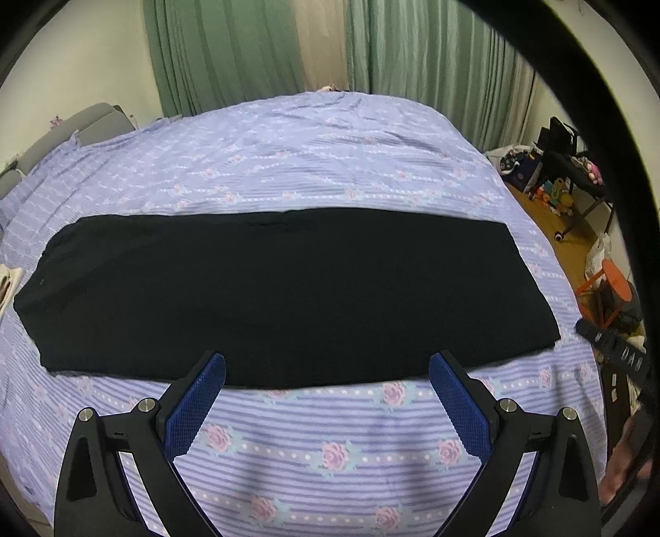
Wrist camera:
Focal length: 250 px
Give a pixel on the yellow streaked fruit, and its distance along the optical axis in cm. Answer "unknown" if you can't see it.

unknown

